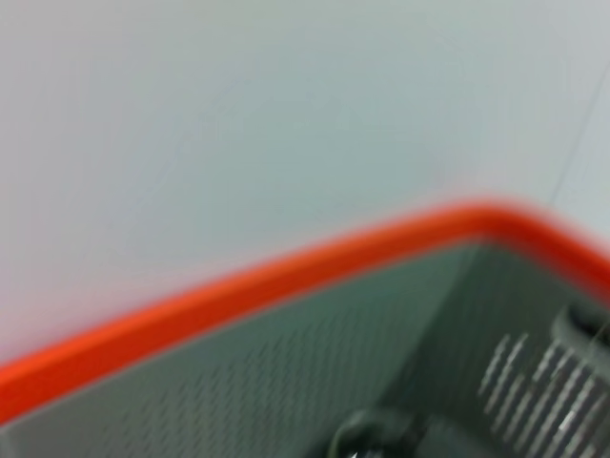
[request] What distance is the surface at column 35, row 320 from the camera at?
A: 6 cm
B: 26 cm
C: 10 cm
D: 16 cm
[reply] B: 26 cm
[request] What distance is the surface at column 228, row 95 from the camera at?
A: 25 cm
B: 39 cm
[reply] A: 25 cm
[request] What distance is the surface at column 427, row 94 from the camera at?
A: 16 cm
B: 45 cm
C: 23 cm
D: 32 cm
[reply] D: 32 cm
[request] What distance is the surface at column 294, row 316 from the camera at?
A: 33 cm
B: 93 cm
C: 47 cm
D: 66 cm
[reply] A: 33 cm
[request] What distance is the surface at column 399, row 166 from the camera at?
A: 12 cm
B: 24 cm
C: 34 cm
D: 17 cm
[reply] C: 34 cm
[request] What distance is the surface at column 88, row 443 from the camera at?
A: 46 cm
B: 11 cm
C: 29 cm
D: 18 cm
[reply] C: 29 cm
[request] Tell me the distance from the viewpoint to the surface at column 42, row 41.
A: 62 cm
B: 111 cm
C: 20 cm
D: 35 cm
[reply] C: 20 cm
